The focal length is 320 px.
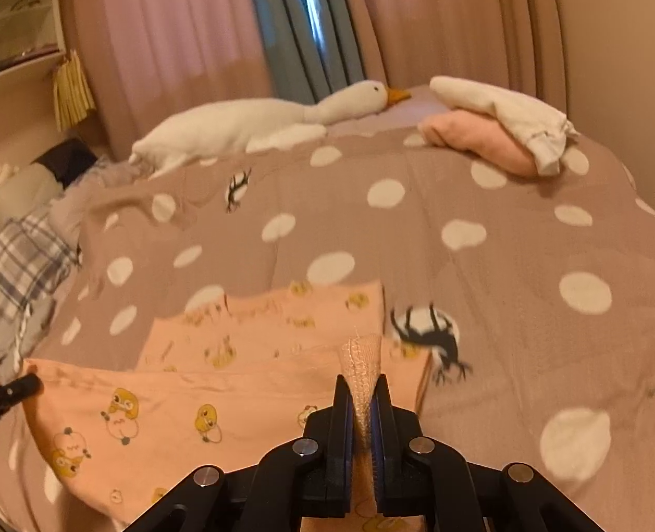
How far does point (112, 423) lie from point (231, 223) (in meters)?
0.533

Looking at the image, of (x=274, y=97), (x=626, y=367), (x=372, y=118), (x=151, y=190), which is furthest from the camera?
(x=274, y=97)

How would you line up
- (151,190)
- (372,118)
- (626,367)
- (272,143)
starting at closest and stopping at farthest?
(626,367) → (151,190) → (272,143) → (372,118)

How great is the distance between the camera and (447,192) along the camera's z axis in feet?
1.691

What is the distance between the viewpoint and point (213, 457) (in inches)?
5.10

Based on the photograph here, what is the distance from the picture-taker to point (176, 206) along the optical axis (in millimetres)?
696

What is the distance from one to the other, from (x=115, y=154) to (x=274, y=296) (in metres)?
1.714

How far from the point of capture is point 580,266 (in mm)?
313

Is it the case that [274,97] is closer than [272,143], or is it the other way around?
[272,143]

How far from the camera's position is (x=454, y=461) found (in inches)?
2.43

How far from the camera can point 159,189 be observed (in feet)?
2.297

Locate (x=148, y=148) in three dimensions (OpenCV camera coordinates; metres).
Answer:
(-0.500, -0.336, 0.760)

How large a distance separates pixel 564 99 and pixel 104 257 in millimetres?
1789

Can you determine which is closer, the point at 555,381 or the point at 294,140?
the point at 555,381

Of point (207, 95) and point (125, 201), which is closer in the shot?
point (125, 201)

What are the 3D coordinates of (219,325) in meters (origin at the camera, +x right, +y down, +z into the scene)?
(-0.144, 0.076, 0.405)

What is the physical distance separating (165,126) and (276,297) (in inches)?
26.98

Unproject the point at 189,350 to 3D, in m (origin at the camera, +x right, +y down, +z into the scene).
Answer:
(-0.180, 0.104, 0.382)

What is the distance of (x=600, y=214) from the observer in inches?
14.97

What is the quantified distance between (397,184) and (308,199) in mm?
168

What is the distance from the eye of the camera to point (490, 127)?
0.474 m

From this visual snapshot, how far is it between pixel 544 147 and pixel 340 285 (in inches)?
15.76

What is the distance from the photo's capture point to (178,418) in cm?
14.6
